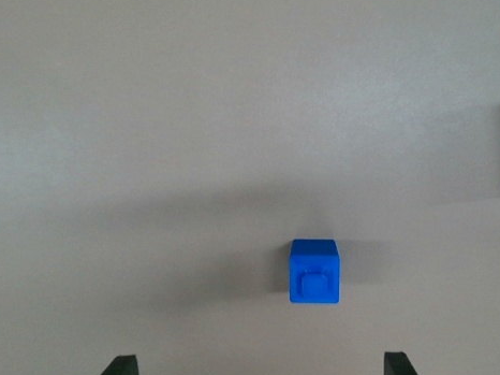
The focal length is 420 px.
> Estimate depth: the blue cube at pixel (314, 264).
About 0.373 m
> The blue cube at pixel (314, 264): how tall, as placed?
About 0.073 m
